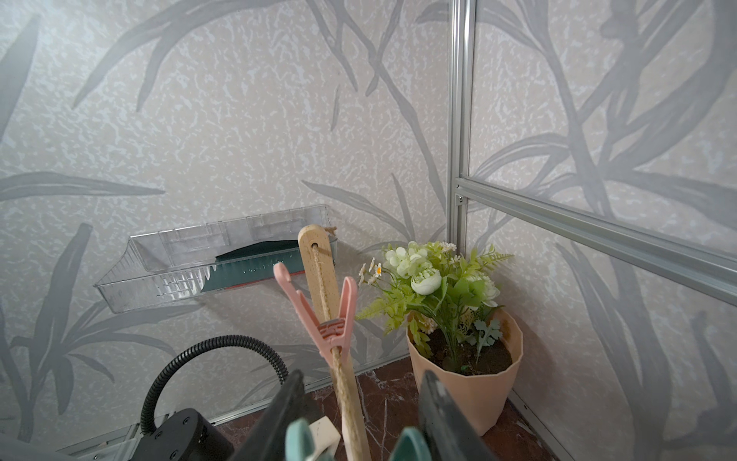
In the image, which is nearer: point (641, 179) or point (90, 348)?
point (641, 179)

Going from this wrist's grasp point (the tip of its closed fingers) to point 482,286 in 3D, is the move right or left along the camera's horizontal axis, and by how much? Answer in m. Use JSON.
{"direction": "right", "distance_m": 0.187}

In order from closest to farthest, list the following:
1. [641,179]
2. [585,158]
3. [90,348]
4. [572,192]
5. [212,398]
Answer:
[641,179]
[585,158]
[572,192]
[90,348]
[212,398]

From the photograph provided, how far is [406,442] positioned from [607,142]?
40.2 cm

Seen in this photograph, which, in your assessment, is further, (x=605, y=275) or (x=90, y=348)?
(x=90, y=348)

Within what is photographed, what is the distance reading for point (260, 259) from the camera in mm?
469

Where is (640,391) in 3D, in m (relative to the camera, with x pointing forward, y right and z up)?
(0.336, 0.365, -0.193)

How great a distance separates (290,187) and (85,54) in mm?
328

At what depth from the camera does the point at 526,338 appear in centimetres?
50.3

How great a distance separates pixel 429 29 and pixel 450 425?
1.898 ft

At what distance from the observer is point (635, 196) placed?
29.8 cm

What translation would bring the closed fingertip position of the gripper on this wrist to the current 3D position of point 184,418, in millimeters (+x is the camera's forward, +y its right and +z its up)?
(145, -165, -111)

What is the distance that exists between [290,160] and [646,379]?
1.966 feet

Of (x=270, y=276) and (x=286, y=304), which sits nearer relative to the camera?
(x=270, y=276)

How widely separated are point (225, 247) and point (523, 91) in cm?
57.5

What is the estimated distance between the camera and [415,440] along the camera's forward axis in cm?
8.2

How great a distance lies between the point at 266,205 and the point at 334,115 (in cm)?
20.7

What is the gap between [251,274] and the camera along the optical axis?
0.436m

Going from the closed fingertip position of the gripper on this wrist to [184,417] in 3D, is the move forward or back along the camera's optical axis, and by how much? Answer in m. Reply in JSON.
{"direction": "forward", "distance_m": 0.147}

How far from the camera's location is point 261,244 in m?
0.479

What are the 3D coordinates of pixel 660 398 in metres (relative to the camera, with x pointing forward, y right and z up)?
(0.317, 0.369, -0.190)

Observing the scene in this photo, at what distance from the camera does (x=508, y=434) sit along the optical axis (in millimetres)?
479

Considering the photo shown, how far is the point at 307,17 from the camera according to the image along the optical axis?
0.420m

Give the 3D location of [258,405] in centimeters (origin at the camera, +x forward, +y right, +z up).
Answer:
(62.0, -24.3, -38.7)

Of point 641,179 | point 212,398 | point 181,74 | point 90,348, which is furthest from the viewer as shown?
point 212,398

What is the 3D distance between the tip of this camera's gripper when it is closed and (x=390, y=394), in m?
0.560

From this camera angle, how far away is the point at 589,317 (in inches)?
14.88
